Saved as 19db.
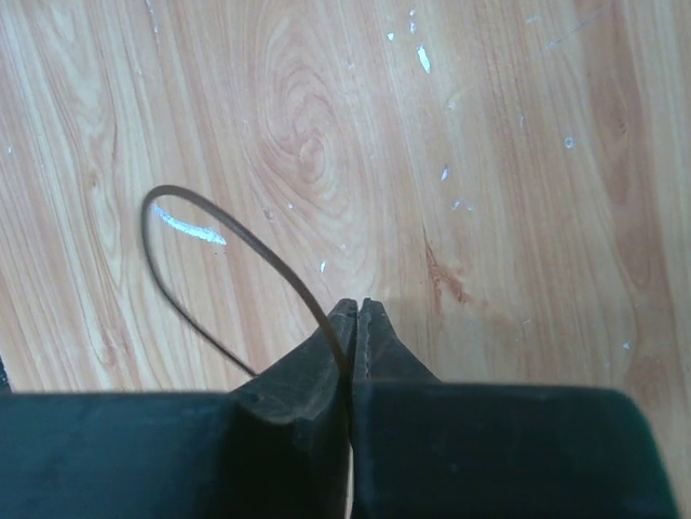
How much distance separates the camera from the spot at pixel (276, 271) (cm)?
17.6
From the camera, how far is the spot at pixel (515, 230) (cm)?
15.1
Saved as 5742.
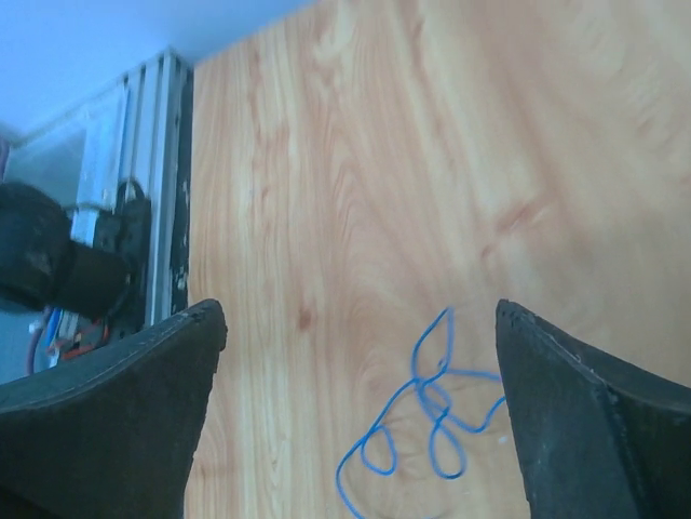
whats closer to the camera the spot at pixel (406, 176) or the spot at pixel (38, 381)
spot at pixel (38, 381)
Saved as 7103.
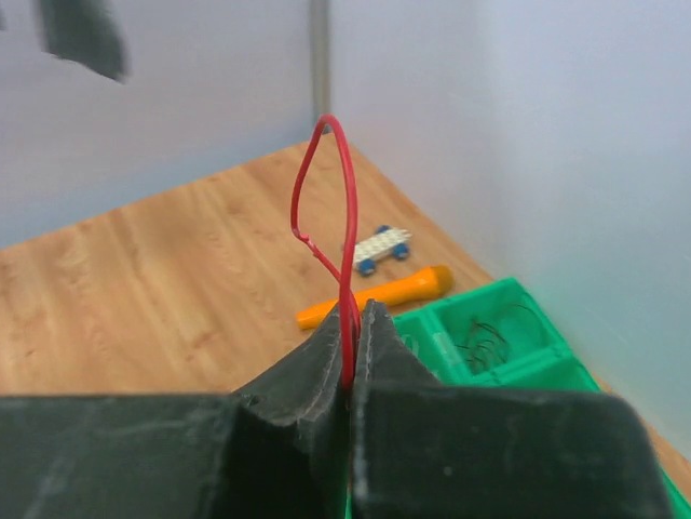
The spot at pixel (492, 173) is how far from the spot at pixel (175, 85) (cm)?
52.9
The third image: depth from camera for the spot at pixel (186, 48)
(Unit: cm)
74.3
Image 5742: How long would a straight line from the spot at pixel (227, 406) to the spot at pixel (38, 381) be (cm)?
28.8
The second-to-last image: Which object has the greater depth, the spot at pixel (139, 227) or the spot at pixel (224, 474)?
spot at pixel (139, 227)
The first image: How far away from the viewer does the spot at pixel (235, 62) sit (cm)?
16.8
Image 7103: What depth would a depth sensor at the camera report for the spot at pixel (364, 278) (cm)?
72.1
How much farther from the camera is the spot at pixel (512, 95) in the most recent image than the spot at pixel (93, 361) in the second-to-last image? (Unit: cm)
45.7
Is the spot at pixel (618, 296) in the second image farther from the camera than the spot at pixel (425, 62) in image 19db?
Yes.
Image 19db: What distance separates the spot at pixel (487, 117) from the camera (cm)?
14.8
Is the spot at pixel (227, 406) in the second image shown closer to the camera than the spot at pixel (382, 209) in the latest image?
Yes.
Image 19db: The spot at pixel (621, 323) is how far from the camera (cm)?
14.7
